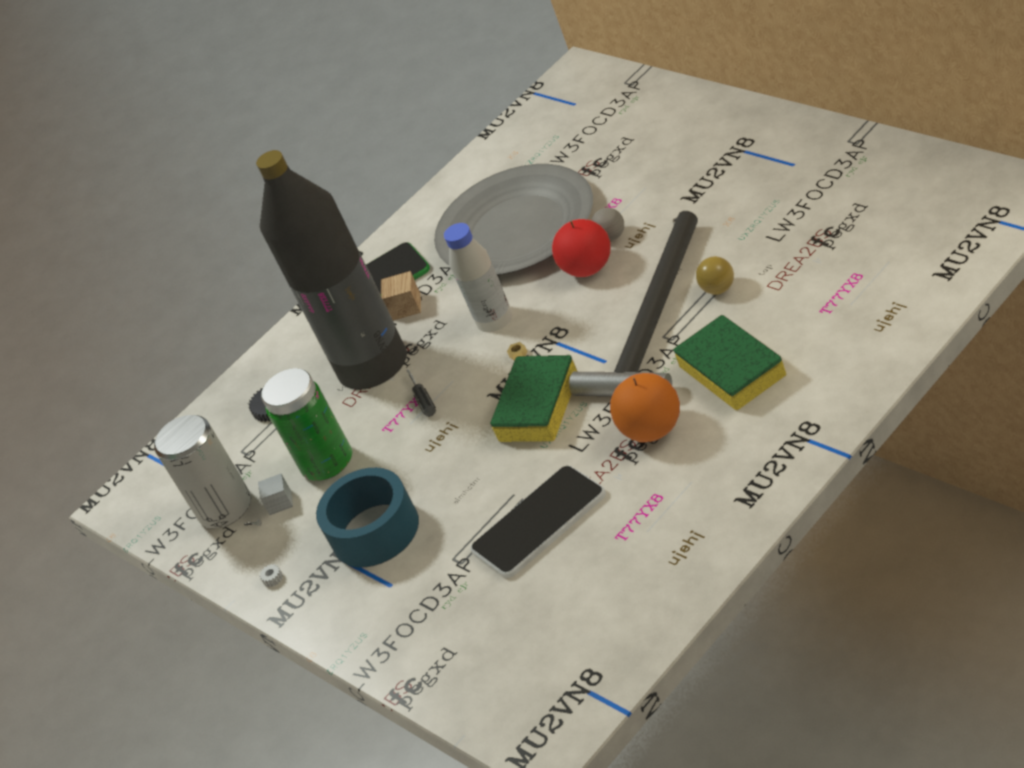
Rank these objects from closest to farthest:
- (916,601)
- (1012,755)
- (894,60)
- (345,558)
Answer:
(345,558)
(894,60)
(1012,755)
(916,601)

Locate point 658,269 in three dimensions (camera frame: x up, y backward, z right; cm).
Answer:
(13.0, -226.5, 16.6)

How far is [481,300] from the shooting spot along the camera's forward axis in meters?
2.29

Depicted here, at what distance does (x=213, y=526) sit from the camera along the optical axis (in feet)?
7.28

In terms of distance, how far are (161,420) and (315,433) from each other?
136.7 cm

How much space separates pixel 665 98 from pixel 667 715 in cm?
81.9

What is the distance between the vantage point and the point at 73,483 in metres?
3.44

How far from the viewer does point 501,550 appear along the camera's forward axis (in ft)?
6.73

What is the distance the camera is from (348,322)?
88.58 inches

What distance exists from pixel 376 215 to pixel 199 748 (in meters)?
1.19

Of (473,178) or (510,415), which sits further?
(473,178)

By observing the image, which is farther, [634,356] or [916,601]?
[916,601]

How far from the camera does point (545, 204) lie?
2.46 meters

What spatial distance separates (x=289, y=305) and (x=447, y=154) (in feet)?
1.46

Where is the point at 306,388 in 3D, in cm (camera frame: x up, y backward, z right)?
(-0.5, -215.3, -22.1)

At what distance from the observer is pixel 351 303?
2.24 metres

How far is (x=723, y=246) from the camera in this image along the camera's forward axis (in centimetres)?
229.7

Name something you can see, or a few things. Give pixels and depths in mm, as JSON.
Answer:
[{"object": "sponge", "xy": [533, 399], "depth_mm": 2167}, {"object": "ball", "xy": [715, 275], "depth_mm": 2211}]
